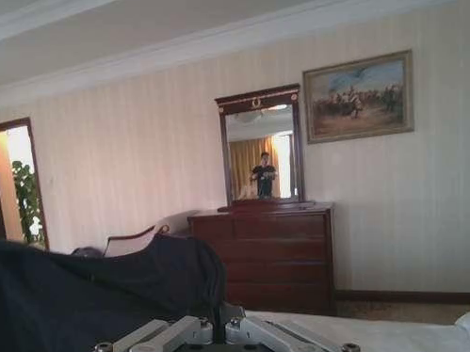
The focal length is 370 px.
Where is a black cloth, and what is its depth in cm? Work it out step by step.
Pixel: (264, 180)
Edges: (263, 167), (266, 197)
Apparent size = √((266 - 263)² + (197 - 167)²) = 30 px
True size ≈ 27.1 cm
Depth = focal length · true size / apparent size = 370 · 27.1 / 30 = 334.2 cm
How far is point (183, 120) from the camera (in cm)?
357.8
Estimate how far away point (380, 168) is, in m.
2.99
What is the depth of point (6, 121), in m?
4.46
